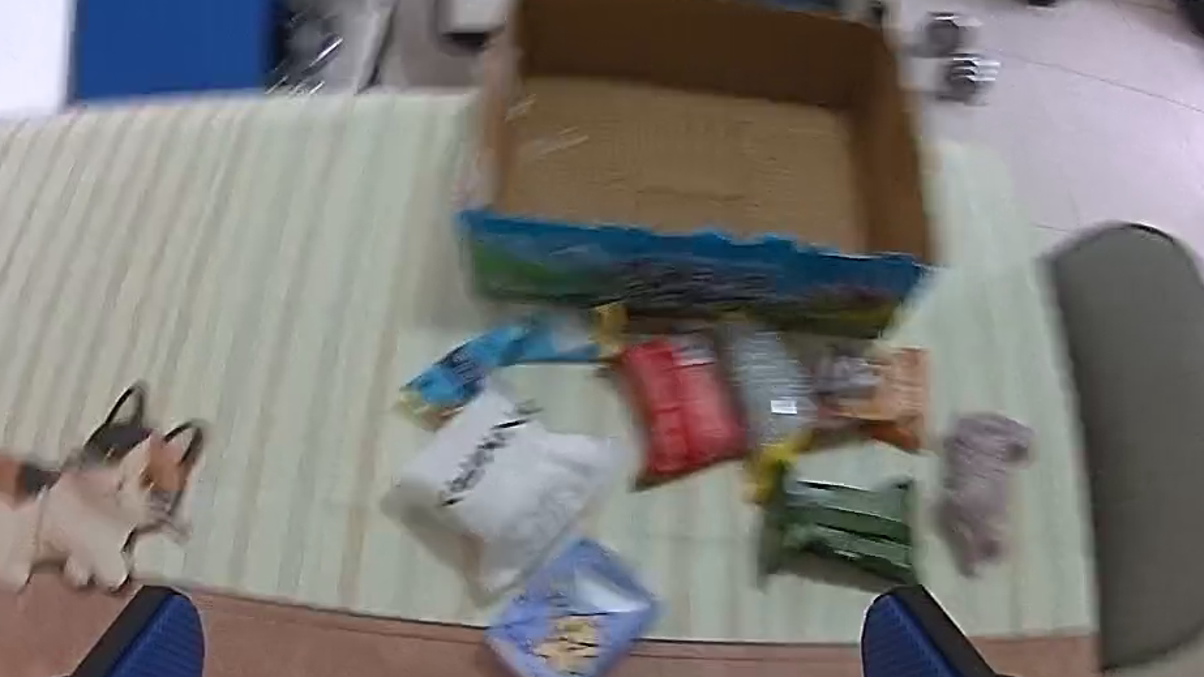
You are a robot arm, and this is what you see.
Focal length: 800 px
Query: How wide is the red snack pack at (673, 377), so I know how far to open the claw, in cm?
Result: ~6.6cm
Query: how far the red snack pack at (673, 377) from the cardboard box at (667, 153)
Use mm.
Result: ~221mm
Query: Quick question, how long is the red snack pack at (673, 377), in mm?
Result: ~97mm
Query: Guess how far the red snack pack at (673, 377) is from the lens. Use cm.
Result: ~54.8cm
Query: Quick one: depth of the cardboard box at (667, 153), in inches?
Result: ~26.1in
